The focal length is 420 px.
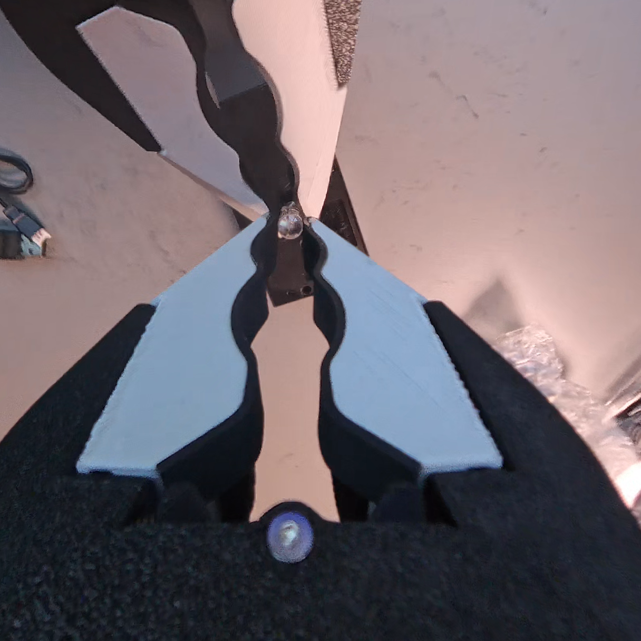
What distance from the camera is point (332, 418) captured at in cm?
7.5

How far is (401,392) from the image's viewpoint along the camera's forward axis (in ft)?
0.258

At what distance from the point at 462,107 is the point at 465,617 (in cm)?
21.1

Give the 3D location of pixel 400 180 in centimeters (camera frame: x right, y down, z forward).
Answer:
(4.1, -7.6, 21.8)

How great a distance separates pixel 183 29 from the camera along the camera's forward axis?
103 mm

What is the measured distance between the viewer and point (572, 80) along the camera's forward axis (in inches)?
7.76

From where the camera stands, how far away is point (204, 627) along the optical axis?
0.049 meters

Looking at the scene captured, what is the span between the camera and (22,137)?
20.3cm

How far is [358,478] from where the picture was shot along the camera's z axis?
0.257ft

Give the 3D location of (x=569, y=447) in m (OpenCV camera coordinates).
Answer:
(0.038, 0.019, 0.073)

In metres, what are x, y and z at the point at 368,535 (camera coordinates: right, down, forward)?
(0.005, 0.025, 0.057)

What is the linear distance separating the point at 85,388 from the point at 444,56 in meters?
0.207

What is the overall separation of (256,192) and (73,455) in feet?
0.366

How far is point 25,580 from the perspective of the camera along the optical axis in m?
0.053

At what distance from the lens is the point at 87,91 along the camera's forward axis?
0.110 m

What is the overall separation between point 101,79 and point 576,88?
0.693 feet
